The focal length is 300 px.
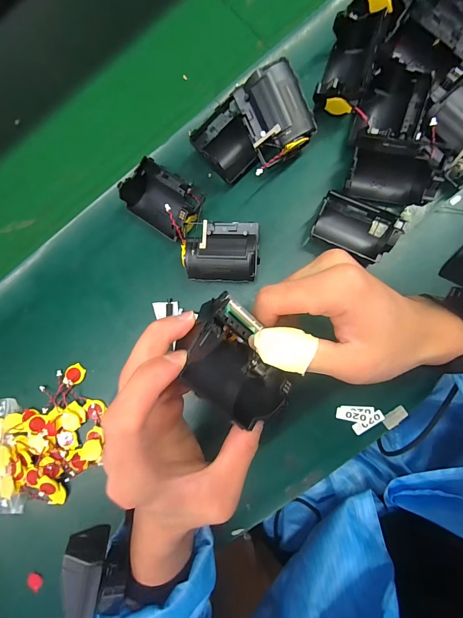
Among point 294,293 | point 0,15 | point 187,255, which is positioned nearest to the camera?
point 294,293

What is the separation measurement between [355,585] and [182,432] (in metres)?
0.214

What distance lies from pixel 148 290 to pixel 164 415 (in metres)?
0.158

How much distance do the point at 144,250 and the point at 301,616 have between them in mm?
348

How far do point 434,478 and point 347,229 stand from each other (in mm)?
255

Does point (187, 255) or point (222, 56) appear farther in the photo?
point (222, 56)

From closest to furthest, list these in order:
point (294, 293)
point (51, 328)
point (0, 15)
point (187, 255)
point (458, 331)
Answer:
point (294, 293)
point (458, 331)
point (187, 255)
point (51, 328)
point (0, 15)

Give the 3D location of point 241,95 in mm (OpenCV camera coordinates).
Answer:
(8, -189, 270)

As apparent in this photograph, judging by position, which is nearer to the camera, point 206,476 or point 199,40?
point 206,476

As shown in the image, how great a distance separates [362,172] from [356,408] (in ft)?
0.733

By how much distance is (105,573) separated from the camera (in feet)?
0.735

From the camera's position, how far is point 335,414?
290 mm

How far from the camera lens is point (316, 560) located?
0.274 metres

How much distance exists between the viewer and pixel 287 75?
0.256 m

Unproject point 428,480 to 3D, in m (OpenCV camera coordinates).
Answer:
(0.193, 0.168, 0.297)

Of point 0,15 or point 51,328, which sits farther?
point 0,15

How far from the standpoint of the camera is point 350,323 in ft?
0.570

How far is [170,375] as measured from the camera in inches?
5.89

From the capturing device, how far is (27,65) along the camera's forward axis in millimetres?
408

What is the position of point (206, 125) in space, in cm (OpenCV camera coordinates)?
(-2.4, -17.2, 28.5)

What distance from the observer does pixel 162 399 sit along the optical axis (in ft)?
0.611

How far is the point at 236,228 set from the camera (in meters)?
0.277

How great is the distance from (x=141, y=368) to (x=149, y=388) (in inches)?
0.43
